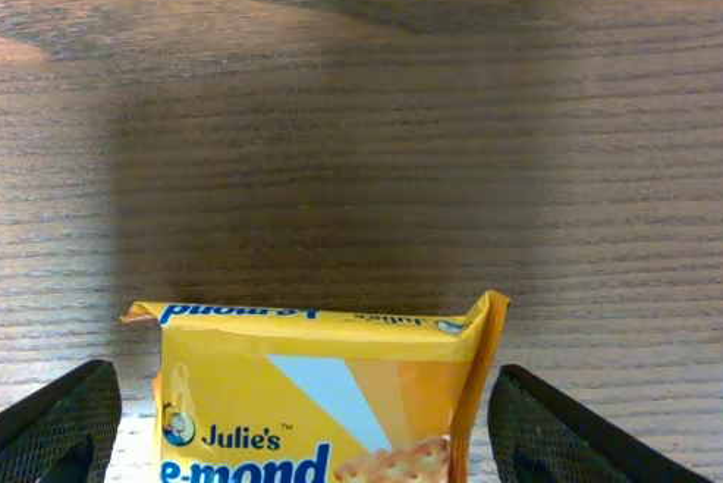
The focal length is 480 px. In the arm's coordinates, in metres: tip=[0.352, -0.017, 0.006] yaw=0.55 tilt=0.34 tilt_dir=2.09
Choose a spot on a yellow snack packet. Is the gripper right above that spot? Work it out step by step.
Yellow snack packet: pixel (313, 395)
Where the gripper would land: (296, 387)
Gap right in the picture ~ 0.003 m
Gap up in the picture ~ 0.003 m
Picture right, in the arm's axes = (cos(yaw), sin(yaw)) = (cos(0.55), sin(0.55)) = (0.853, 0.523)
Picture up, in the arm's axes = (-sin(yaw), cos(yaw)) = (-0.523, 0.853)
Move = gap right * picture right + gap up * picture up = 0.003 * (0.853, 0.523) + 0.003 * (-0.523, 0.853) = (0.001, 0.004) m
Target = tip + move = (0.352, -0.017) + (0.001, 0.004) = (0.353, -0.013) m
Distance to move = sqrt(0.001**2 + 0.004**2) = 0.004 m
Lined up (within 0.02 m)? 0.004 < 0.02, so yes
